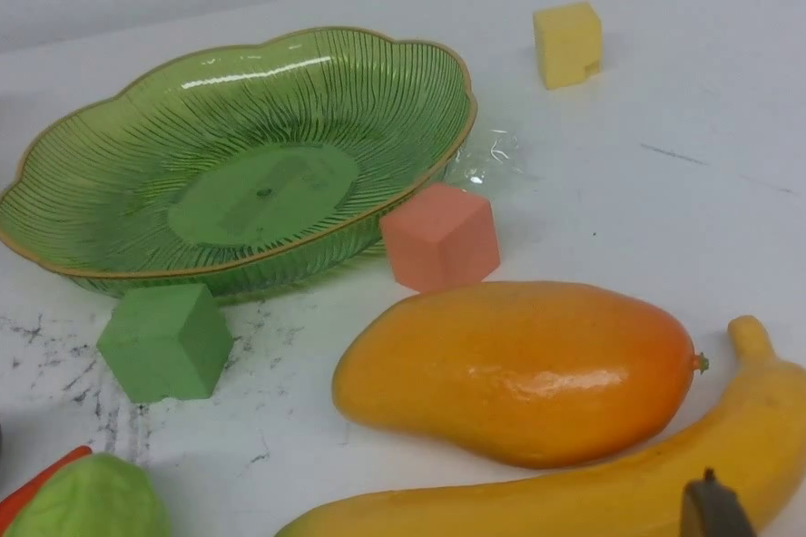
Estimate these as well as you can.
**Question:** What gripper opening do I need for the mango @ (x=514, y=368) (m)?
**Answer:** 0.065 m

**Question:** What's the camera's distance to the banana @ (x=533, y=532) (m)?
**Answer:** 0.227 m

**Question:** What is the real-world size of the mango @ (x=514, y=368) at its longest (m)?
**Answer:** 0.109 m

